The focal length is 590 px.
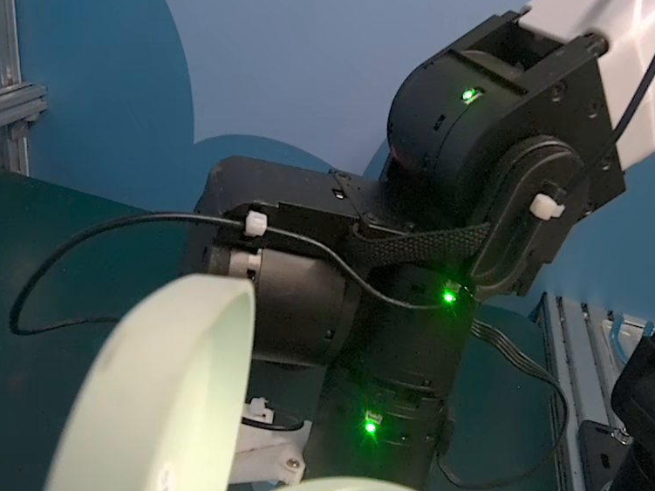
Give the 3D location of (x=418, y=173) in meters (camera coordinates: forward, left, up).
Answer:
(0.224, -0.035, 0.025)

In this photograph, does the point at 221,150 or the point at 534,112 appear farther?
the point at 221,150

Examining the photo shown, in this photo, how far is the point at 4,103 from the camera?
25.95 inches

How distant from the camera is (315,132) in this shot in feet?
2.113

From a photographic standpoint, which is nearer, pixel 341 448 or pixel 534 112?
pixel 534 112

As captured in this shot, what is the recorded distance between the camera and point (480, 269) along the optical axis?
0.213 metres

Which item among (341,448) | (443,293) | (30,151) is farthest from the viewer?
(30,151)

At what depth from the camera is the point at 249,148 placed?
0.670 m

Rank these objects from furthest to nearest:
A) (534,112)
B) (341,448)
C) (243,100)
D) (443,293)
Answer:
1. (243,100)
2. (341,448)
3. (443,293)
4. (534,112)

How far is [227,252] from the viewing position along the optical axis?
19.7 cm

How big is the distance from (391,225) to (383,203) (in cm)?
1.4

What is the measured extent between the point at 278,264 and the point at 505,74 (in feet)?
0.331

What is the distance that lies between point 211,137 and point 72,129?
0.592 feet

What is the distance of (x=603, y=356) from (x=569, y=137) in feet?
1.466

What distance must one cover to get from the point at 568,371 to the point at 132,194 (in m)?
0.530

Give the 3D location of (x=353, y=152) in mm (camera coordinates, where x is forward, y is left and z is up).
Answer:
(644, -28, 96)

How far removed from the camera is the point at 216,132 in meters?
0.671

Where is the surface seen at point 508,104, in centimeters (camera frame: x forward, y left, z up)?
(19.5, -6.1, 4.4)

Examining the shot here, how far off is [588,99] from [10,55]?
68.6 centimetres

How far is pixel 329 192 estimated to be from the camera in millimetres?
215

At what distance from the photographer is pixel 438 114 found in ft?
0.707

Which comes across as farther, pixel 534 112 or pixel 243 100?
pixel 243 100

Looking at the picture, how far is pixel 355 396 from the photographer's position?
0.775 feet
